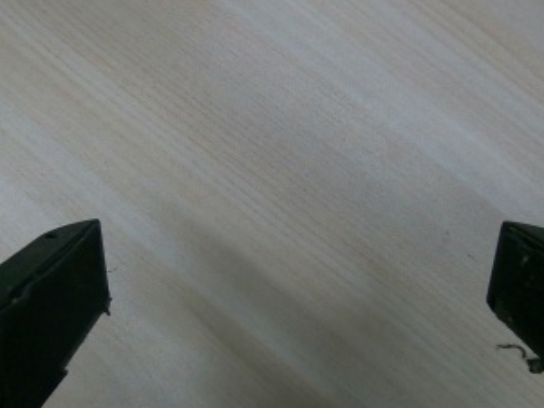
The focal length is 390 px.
Input: How much farther from the viewer is point <293, 26> than point <65, 244> (inches)? Just the number.
Output: 2.5
Input: Could you estimate how far point <147, 195> is from the camera (inches)? Just the number.
Output: 5.0
Input: Estimate depth: point <11, 228>. (Unit: inches) Just the number.
Output: 4.9
Input: What's the camera depth reading for point <232, 369> (inches)? Just the number.
Output: 4.7
Input: Estimate the real-world distance between point <11, 228> and point <476, 338>. (Unit: inches) Just the number.
Output: 6.0
